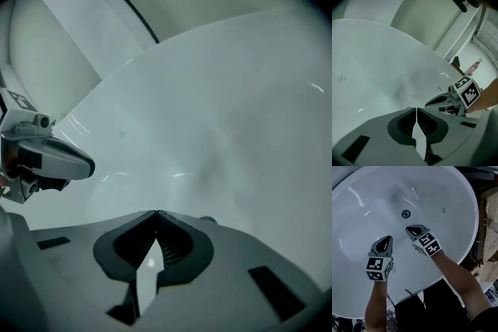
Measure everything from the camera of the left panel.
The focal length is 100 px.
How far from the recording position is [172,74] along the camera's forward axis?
190mm

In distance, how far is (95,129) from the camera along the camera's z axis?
1.212ft

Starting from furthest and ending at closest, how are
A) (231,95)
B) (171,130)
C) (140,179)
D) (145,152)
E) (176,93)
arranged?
(140,179), (145,152), (171,130), (176,93), (231,95)

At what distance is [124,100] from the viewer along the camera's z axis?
26.0 centimetres

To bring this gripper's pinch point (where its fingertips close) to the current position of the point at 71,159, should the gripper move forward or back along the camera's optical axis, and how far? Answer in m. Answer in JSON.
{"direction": "back", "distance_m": 0.020}

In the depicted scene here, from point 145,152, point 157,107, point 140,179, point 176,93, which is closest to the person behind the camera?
point 176,93

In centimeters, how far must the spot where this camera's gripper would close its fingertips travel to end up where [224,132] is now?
24.4

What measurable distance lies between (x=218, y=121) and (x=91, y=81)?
0.748 meters

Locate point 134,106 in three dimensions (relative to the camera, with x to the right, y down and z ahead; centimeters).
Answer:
(-9.6, -18.8, 27.0)

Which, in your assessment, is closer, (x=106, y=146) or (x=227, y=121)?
(x=227, y=121)

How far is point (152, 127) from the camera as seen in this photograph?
312 mm

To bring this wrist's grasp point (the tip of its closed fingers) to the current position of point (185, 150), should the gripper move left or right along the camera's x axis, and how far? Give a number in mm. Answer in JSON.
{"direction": "right", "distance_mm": 85}

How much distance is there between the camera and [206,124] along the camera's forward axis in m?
0.244

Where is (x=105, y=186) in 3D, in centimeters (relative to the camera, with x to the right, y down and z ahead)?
(-32.5, 11.8, 47.2)

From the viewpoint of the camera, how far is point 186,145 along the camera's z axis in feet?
1.043

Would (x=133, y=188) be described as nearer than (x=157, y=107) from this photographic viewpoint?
No

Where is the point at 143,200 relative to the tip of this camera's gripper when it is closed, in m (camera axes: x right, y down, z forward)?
(-0.079, 0.102, 0.302)

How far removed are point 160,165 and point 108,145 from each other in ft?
0.855

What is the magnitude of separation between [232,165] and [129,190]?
1.367 ft

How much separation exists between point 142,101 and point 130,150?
20.5 centimetres

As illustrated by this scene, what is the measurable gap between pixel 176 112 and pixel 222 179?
236 millimetres

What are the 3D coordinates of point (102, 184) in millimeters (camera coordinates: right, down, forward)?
(-358, 107, 480)

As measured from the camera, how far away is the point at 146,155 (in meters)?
0.390

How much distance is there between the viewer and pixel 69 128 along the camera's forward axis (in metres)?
0.369

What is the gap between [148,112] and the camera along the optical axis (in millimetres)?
275

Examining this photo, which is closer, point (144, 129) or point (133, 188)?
point (144, 129)

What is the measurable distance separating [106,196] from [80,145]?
321mm
